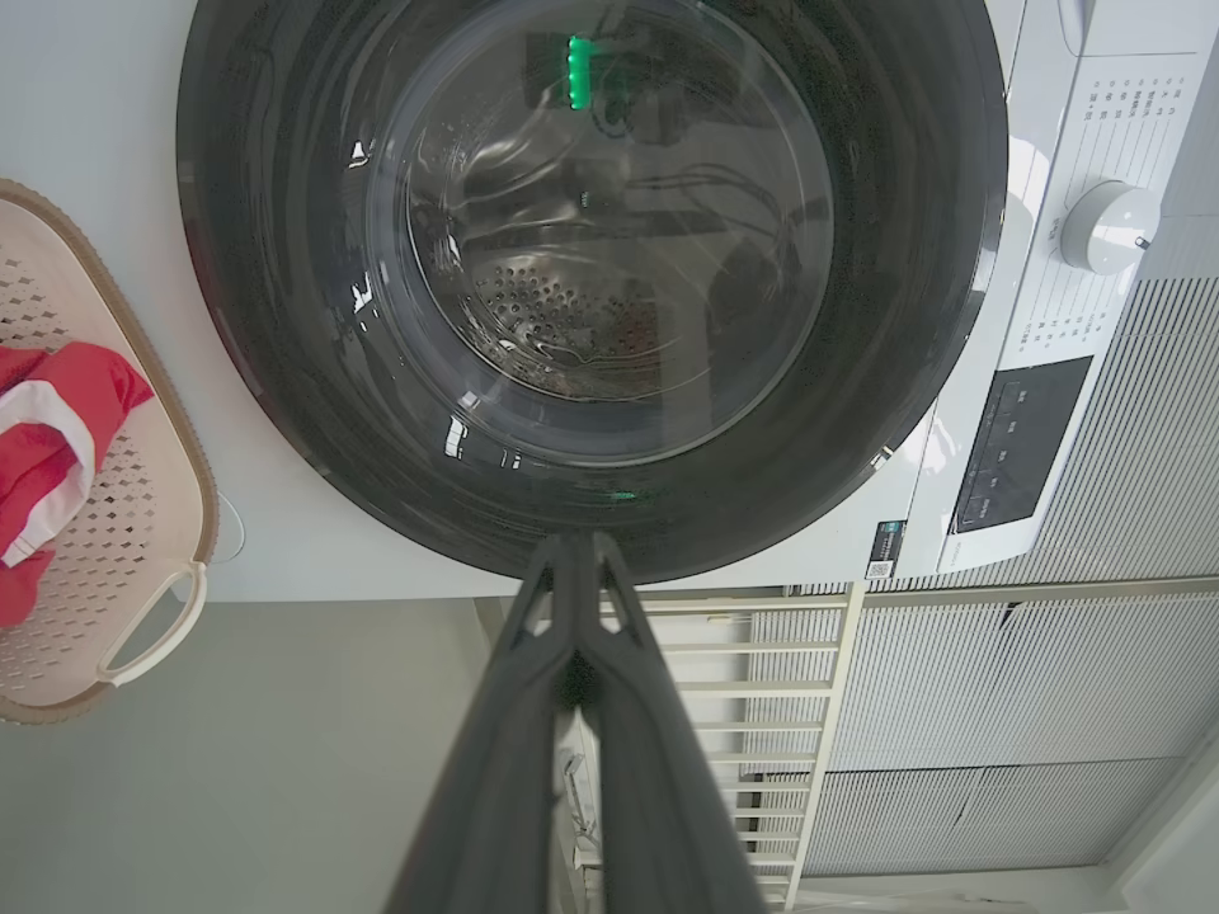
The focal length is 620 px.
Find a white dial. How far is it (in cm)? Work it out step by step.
Pixel: (1110, 226)
Endpoints: (1095, 272), (1124, 183)
Size in pixels = sqrt((1124 - 1095)**2 + (272 - 183)**2) = 94 px
True size ~ 5.3 cm
Distance from the camera = focal length * true size / size in pixels = 620 * 5.3 / 94 = 35.0 cm
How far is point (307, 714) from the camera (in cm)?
94.2
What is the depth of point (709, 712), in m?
1.965
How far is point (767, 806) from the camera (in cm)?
226.5
